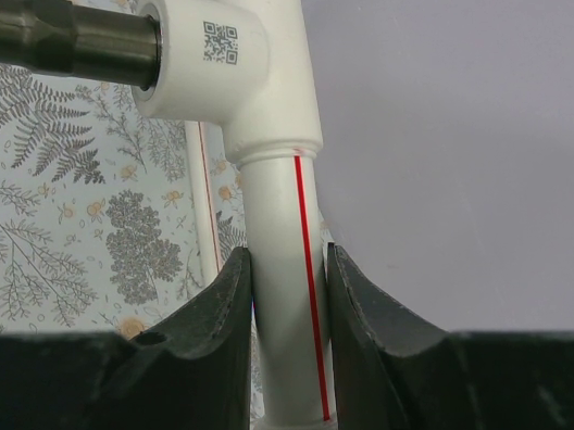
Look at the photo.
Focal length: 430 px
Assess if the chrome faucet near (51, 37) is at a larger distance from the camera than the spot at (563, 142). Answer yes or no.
no
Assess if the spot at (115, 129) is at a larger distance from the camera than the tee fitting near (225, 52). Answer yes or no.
yes
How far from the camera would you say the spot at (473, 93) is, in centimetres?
48.9
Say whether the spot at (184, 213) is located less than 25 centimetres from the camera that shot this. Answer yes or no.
no
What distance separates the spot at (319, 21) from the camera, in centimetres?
57.3
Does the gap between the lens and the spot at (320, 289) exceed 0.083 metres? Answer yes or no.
yes
